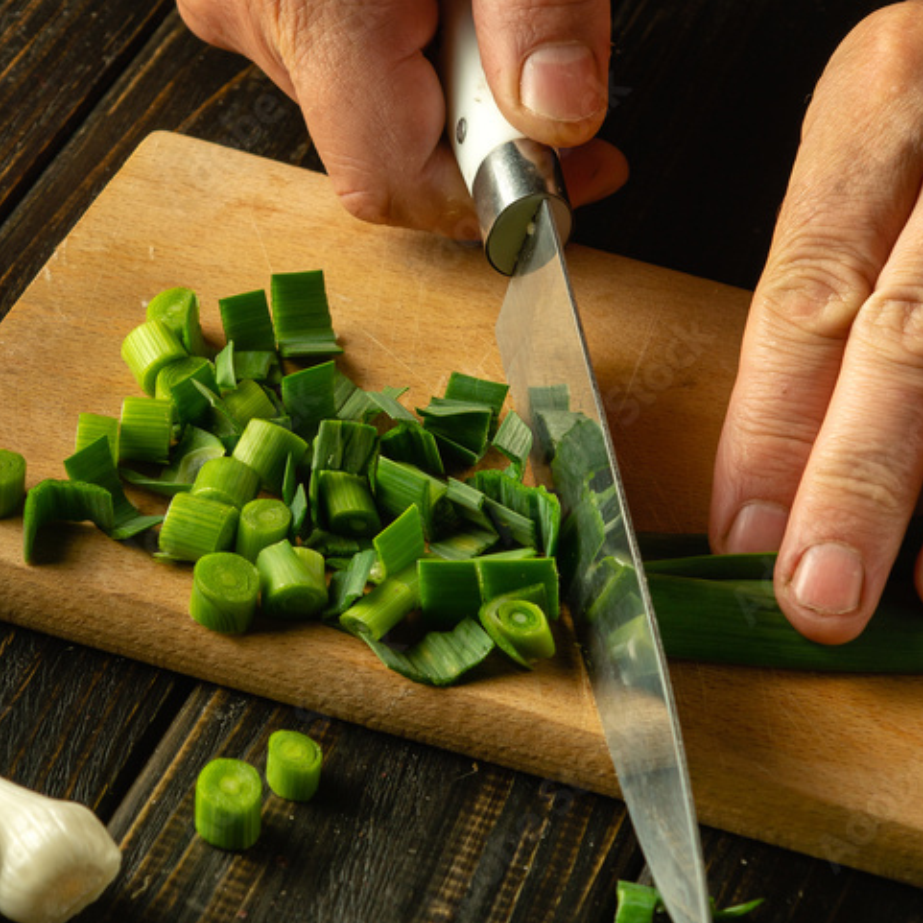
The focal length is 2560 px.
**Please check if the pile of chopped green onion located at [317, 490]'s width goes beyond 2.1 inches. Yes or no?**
yes

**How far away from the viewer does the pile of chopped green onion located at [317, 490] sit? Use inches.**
18.0 inches

